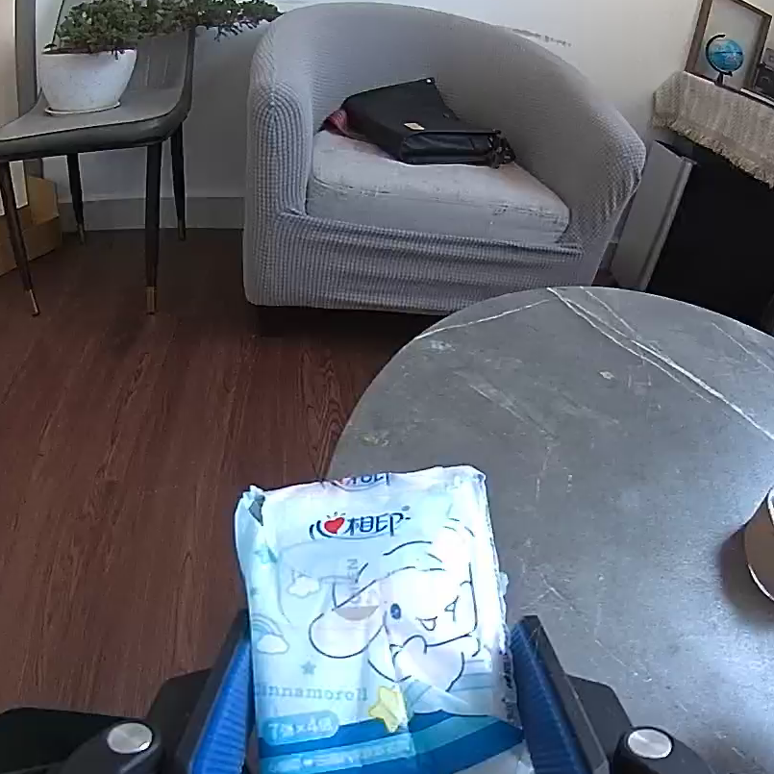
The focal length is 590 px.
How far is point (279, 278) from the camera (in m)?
1.009
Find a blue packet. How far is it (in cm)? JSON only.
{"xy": [383, 683], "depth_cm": 10.3}
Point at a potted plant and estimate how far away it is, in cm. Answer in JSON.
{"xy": [89, 58], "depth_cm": 84.1}
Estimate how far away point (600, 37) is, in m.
1.176
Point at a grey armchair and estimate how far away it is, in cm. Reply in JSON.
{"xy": [345, 227], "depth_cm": 93.7}
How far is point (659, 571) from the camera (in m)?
0.206
